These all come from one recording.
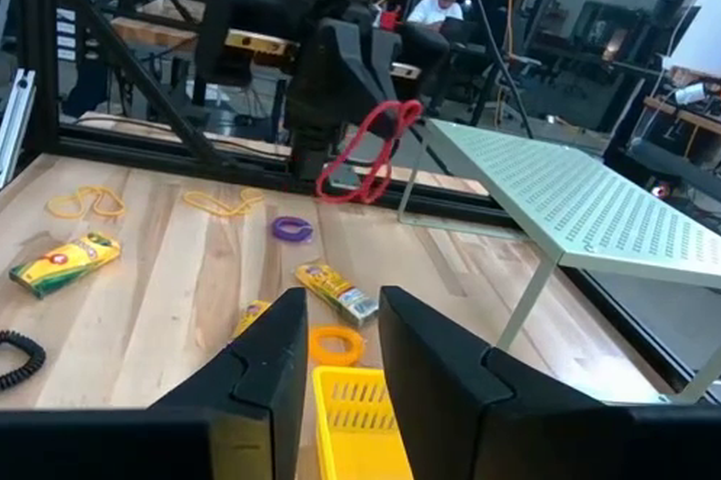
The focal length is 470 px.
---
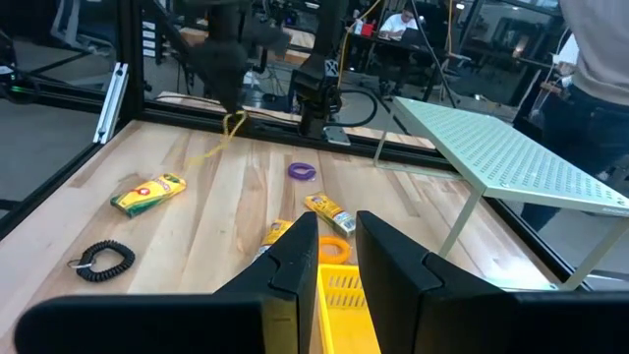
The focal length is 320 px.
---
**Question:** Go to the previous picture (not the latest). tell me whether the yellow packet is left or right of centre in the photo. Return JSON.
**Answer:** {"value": "left"}

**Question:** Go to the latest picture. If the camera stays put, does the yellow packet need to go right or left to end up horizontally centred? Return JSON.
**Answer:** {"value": "right"}

